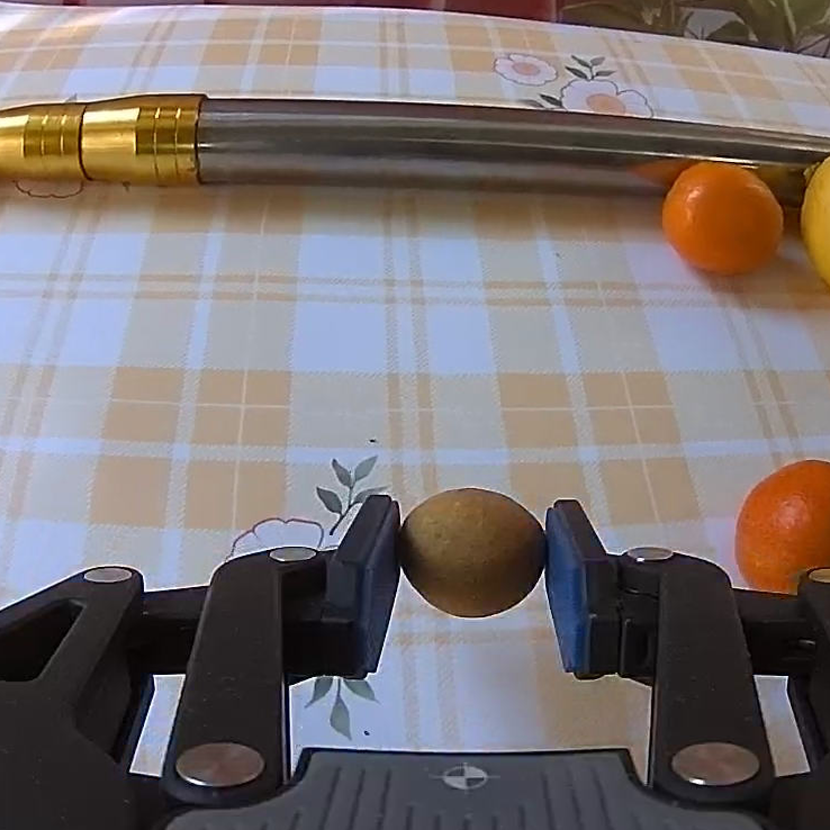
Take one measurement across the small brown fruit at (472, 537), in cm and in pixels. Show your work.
Real size ≈ 2.2 cm
Opposite edges: (472, 488), (472, 619)
Apparent size = 619 - 488 = 131 px
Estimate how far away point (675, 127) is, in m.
0.277
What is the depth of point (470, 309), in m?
0.247
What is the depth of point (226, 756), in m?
0.061
